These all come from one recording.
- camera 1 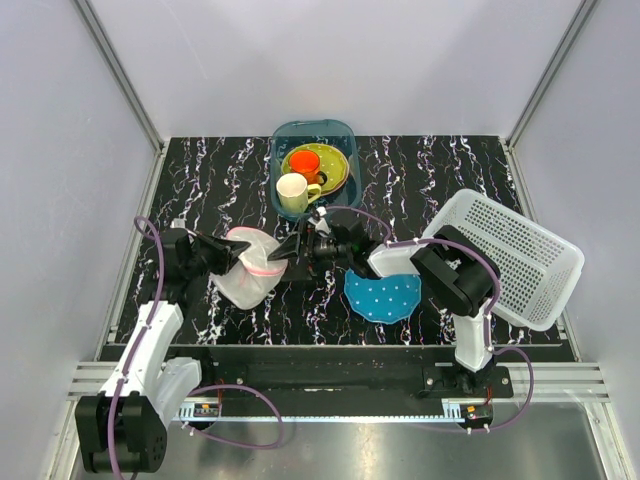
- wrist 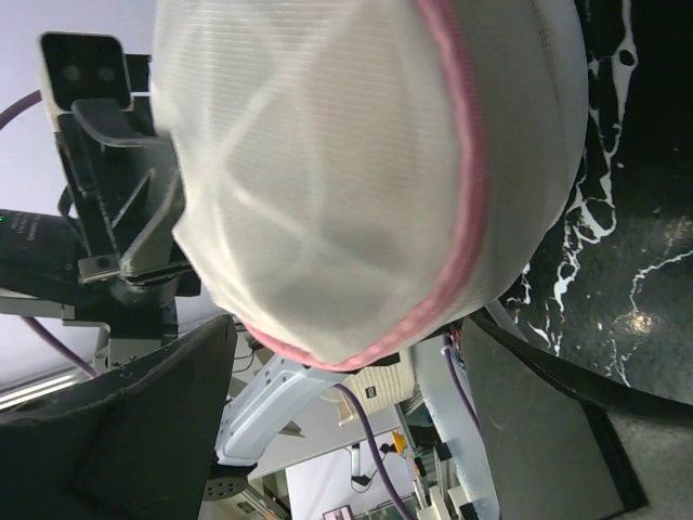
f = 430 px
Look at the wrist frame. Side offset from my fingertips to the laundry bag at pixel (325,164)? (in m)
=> left by 0.004 meters
